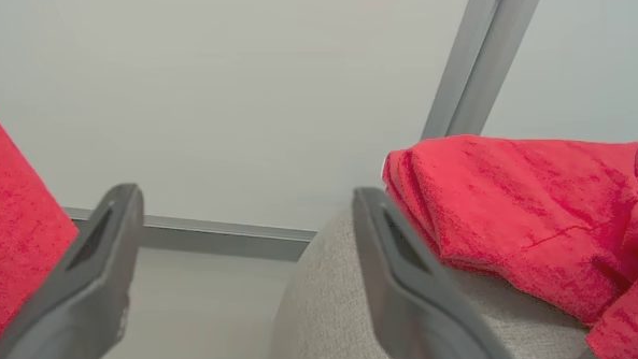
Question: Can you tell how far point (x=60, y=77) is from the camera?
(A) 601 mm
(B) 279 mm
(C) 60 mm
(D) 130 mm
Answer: A

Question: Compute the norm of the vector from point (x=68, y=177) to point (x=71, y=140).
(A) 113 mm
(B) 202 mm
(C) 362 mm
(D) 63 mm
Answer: D

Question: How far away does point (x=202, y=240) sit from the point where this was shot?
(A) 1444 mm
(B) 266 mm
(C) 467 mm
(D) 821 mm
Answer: D

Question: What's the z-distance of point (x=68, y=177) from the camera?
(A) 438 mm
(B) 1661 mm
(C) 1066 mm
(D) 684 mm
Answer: D

